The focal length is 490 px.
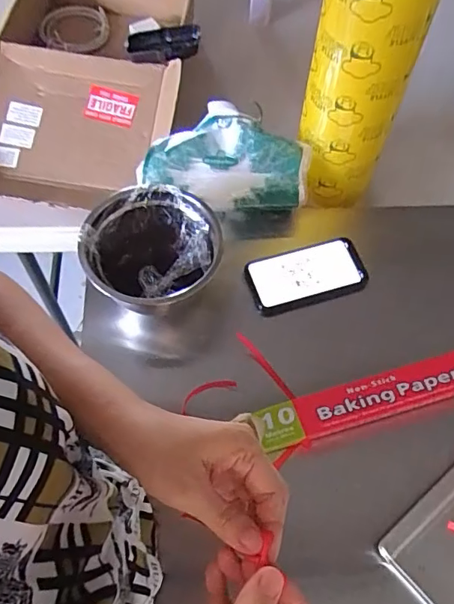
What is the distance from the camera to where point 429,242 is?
27.38 inches

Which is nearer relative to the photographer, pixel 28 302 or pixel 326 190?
pixel 28 302

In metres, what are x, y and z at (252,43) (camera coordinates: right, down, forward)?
(0.044, -0.459, 0.973)

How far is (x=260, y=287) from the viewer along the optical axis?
2.006 feet

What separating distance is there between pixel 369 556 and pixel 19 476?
0.404 metres

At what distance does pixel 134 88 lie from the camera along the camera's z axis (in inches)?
31.94

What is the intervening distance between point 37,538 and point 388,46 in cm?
54.6

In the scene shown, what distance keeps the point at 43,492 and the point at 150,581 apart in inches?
8.22

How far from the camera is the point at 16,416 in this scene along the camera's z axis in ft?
0.776

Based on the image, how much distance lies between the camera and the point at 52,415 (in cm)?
26.2

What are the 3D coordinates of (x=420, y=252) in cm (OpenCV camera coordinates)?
(26.5, -6.3, 69.8)

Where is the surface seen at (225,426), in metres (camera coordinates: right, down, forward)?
(-0.001, 0.074, 0.284)

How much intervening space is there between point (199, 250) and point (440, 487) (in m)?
0.367

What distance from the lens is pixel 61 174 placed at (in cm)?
77.4

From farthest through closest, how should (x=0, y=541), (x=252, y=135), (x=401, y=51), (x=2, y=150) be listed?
(x=2, y=150), (x=252, y=135), (x=401, y=51), (x=0, y=541)

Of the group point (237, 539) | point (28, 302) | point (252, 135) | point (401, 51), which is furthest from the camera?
point (252, 135)

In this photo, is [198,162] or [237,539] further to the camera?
[198,162]

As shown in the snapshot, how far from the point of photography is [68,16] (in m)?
0.957

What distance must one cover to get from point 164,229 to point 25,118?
0.359m

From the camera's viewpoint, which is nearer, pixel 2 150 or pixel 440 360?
pixel 440 360

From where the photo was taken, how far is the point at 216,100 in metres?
0.679

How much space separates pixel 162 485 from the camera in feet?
0.865

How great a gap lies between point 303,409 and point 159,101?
550 millimetres
